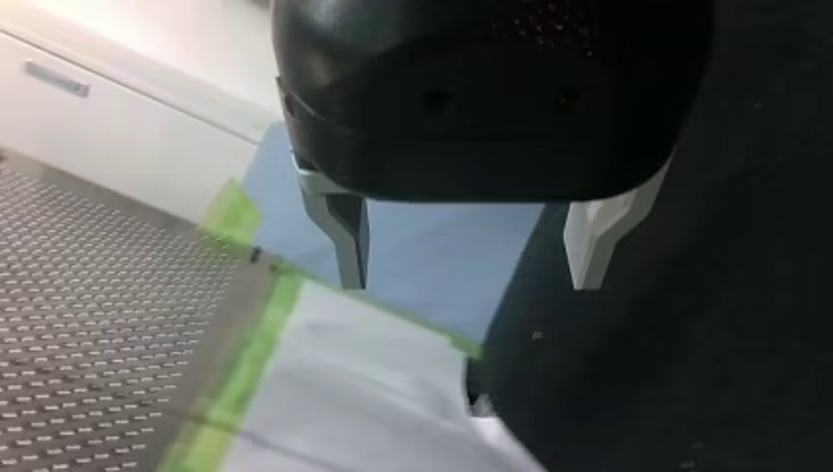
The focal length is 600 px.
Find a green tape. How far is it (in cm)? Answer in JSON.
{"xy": [232, 221], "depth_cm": 88.5}
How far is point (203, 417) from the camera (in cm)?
51.9
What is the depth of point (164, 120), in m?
1.241
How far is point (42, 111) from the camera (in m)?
1.213
